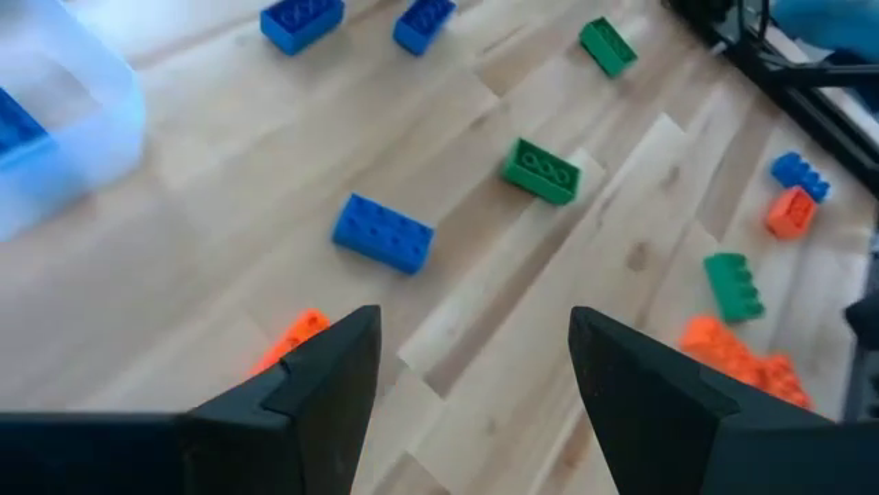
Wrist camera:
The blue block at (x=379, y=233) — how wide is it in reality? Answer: about 36 mm
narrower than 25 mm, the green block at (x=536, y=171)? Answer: no
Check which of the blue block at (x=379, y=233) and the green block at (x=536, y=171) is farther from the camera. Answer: the green block
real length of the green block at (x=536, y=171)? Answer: about 69 mm
